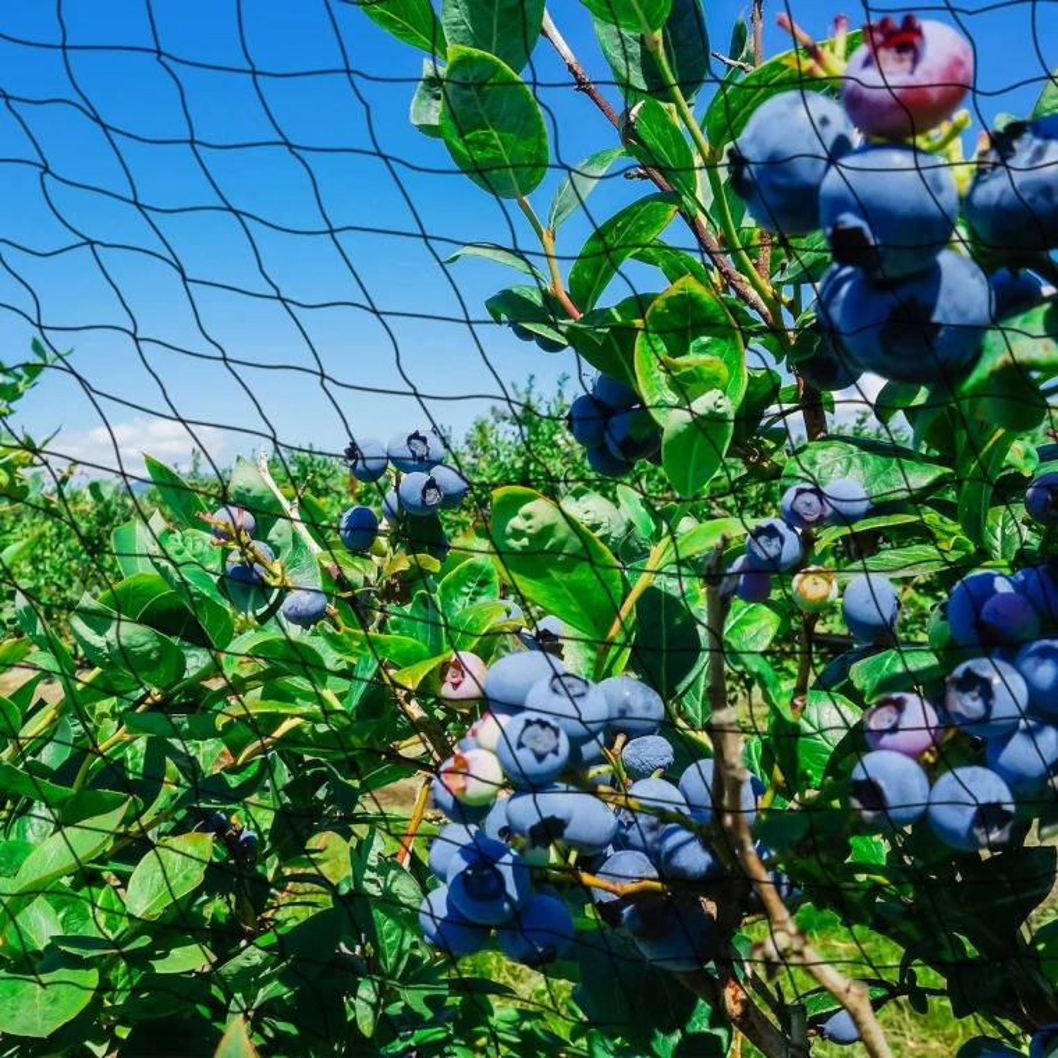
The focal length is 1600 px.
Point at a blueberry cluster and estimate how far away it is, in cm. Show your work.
Pixel: (897, 208)
Endpoints: (866, 29), (927, 383)
Span in pixels = sqrt((927 - 866)^2 + (383 - 29)^2) = 359 px
Physical span: about 3.8 cm
Depth = focal length * physical span / span in pixels = 1600 * 3.8 / 359 = 16.9 cm
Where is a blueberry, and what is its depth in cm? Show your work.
Pixel: (916, 320)
Endpoints: (841, 336), (991, 306)
Span in pixels = sqrt((991 - 841)^2 + (336 - 306)^2) = 153 px
Physical span: about 1.6 cm
Depth = focal length * physical span / span in pixels = 1600 * 1.6 / 153 = 16.7 cm
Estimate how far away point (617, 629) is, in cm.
20.7
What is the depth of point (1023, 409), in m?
0.175
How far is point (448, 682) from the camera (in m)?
0.216
